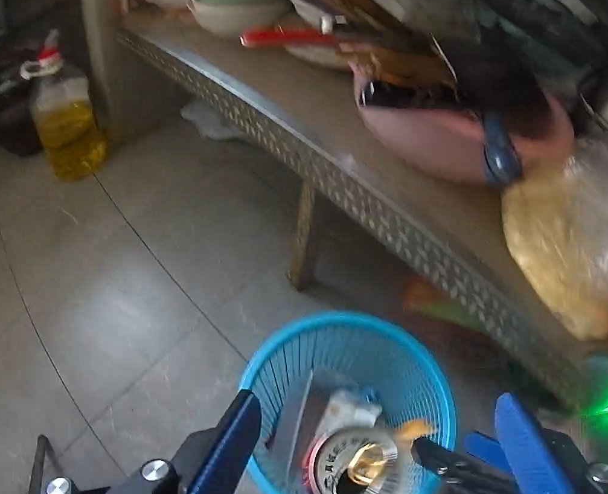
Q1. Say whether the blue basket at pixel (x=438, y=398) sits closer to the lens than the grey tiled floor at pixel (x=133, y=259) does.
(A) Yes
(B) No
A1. (A)

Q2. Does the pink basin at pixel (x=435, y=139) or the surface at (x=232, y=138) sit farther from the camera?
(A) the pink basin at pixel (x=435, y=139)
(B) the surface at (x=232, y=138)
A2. (B)

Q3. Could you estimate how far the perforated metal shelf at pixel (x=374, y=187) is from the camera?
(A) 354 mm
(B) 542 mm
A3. (A)

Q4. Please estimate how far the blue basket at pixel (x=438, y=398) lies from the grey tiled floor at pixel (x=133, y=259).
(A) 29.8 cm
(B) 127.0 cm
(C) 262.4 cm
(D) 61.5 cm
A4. (D)

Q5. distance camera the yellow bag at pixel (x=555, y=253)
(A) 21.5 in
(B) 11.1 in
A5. (B)

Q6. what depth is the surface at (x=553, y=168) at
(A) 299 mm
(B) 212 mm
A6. (A)

